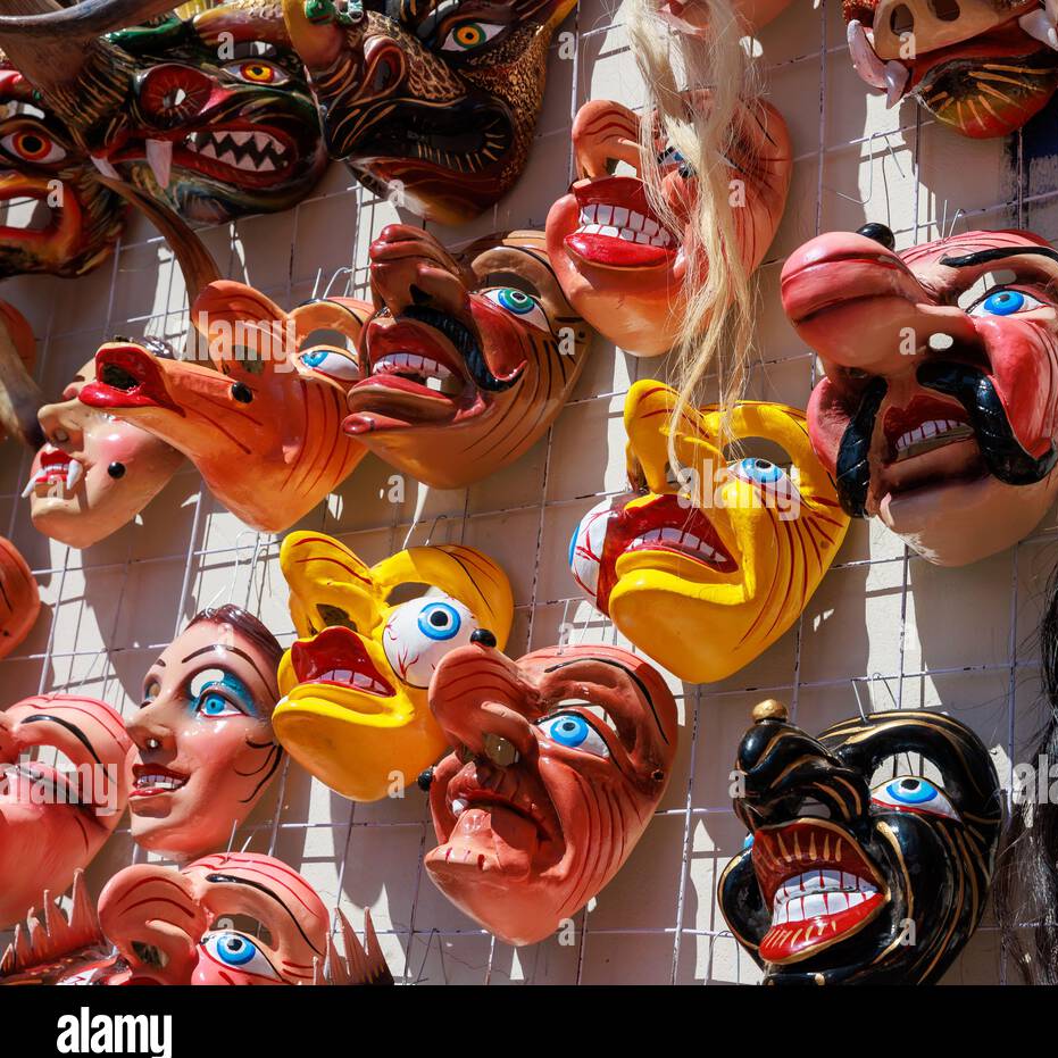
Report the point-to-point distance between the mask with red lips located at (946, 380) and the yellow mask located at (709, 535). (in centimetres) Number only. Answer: 24
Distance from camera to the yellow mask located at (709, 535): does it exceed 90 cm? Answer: yep
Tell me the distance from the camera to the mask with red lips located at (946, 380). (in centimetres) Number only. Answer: 177
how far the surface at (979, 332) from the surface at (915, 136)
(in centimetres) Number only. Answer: 33
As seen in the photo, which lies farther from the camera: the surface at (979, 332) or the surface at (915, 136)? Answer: surface at (915, 136)
